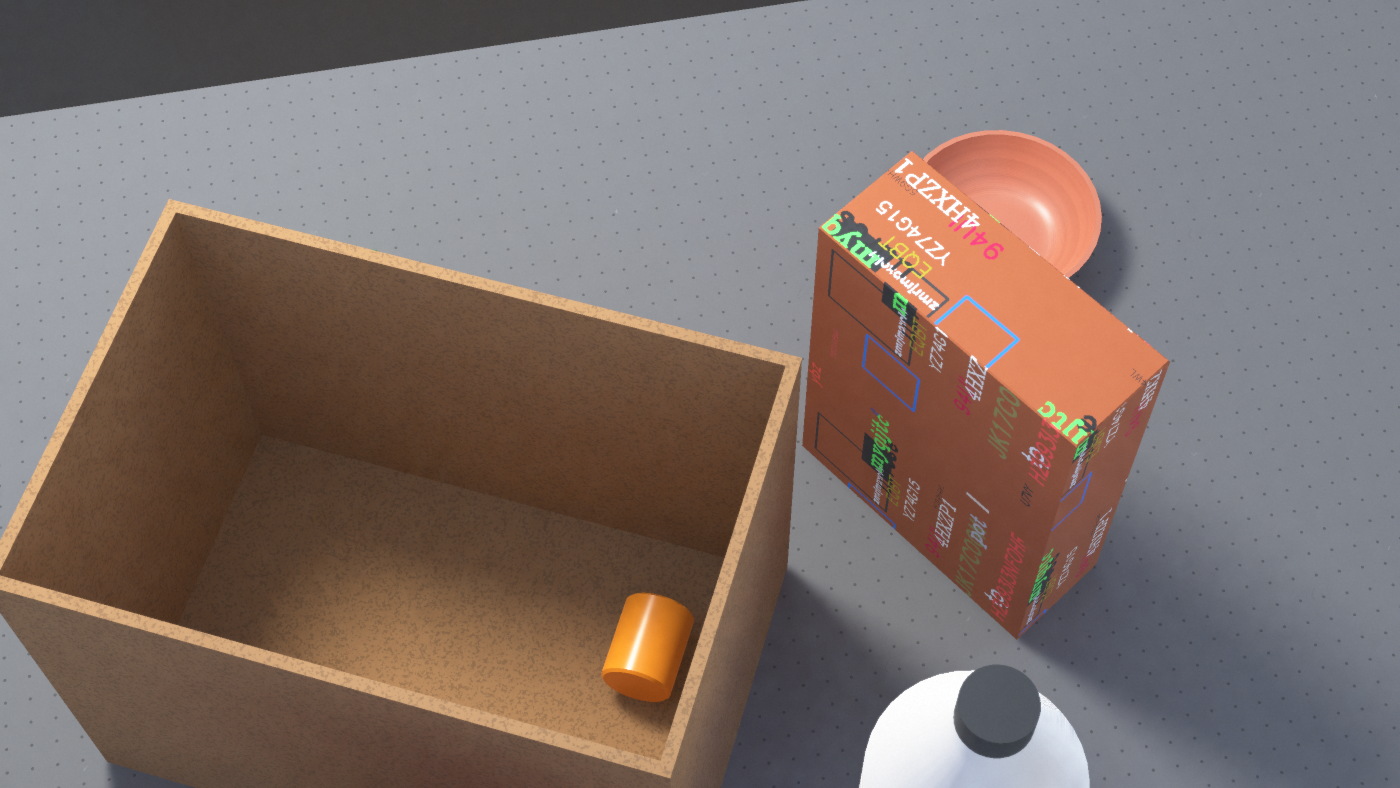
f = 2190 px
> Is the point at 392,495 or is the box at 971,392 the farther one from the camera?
The point at 392,495
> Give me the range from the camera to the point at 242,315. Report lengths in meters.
About 1.072 metres
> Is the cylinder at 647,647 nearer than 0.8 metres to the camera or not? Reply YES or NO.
NO
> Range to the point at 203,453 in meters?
About 1.111 metres
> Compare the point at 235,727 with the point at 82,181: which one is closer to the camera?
The point at 235,727
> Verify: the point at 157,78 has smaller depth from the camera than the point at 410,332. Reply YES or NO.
NO
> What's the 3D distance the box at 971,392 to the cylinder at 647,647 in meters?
About 0.220 metres
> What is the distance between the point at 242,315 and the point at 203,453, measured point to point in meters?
About 0.084 metres
